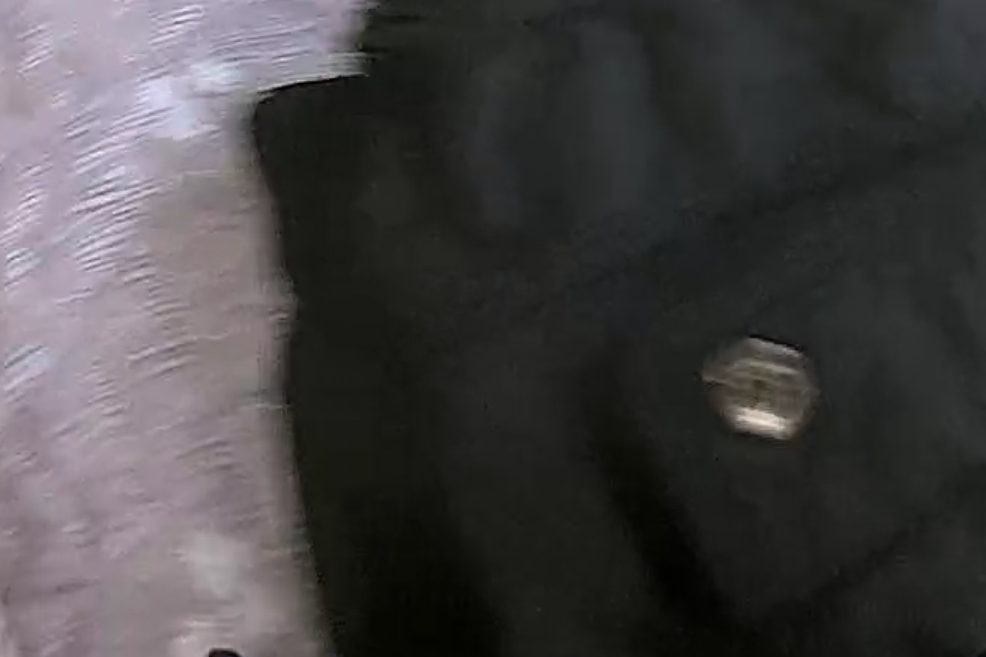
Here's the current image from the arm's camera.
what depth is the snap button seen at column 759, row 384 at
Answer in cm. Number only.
12.1
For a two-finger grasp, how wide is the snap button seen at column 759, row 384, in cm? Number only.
1.5
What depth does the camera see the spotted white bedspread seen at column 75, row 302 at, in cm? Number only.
15.8
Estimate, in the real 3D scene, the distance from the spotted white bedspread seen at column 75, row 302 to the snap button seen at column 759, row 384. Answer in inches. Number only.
5.1
